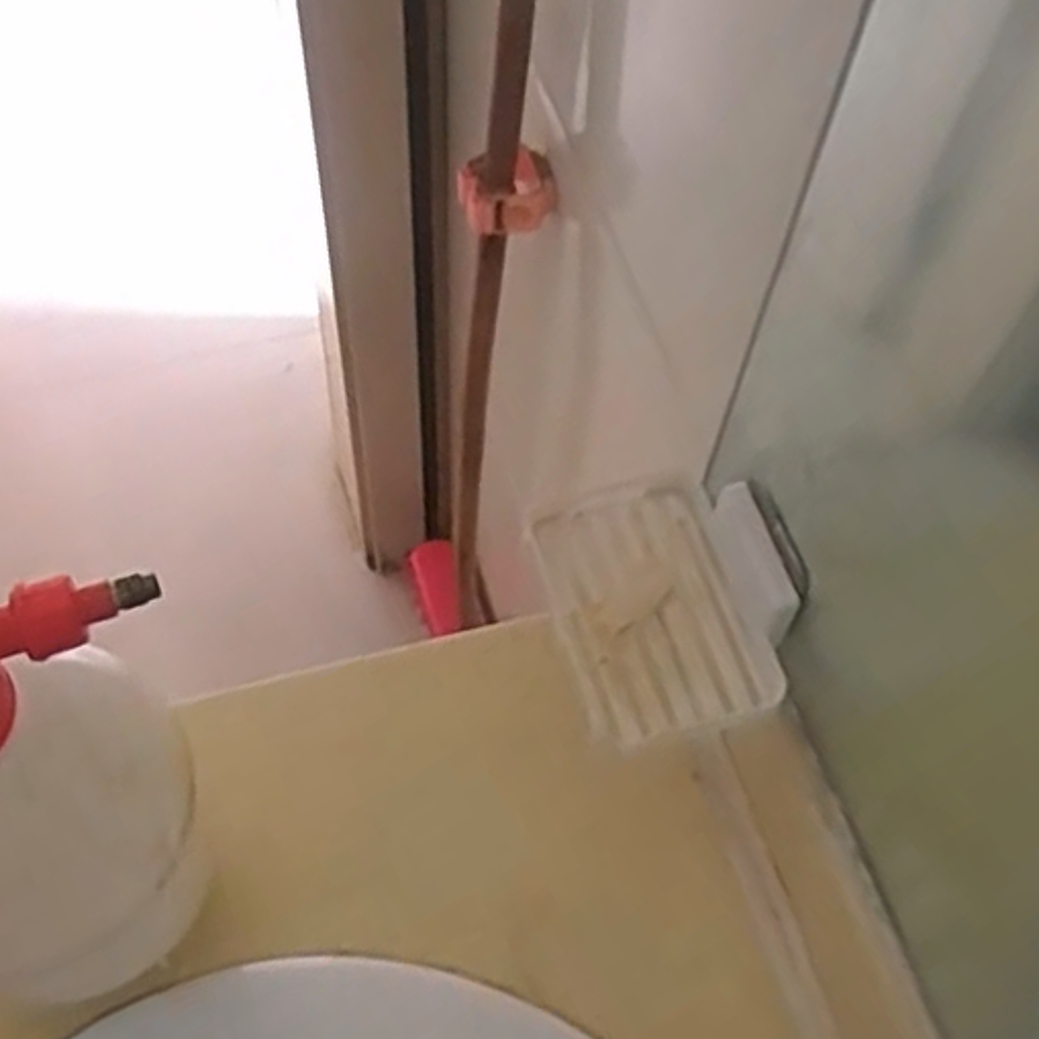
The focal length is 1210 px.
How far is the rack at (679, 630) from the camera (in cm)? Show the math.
Edge pixels: (625, 485), (716, 731)
Actual size ≈ 11.4 cm
Size in pixels = √((716 - 625)² + (731 - 485)²) = 262 px
Distance from the camera = focal length × actual size / size in pixels = 1210 × 11.4 / 262 = 52.6 cm
